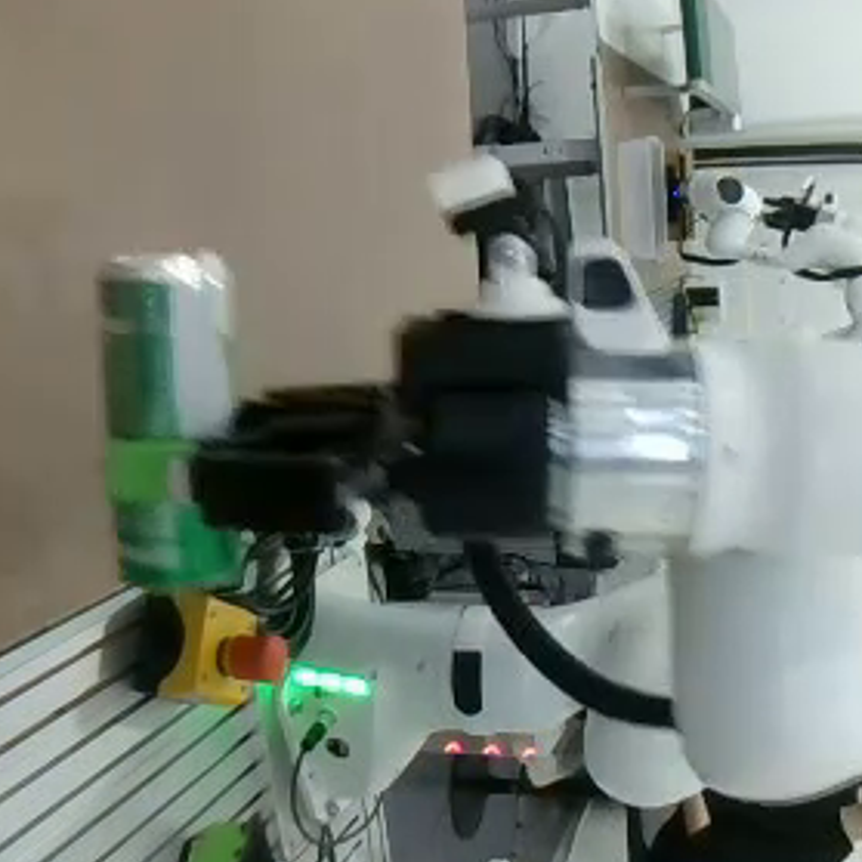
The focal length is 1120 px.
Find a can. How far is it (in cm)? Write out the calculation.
Position in the image: (162, 415)
Edges: (160, 254), (179, 587)
Size in the image = √((179 − 160)² + (587 − 254)²) = 334 px
Real size ≈ 12.6 cm
Distance from the camera = focal length × real size ÷ size in the image = 1120 × 12.6 ÷ 334 = 42.3 cm
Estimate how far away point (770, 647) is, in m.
0.454
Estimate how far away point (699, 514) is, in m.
0.411
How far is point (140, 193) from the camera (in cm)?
57.3
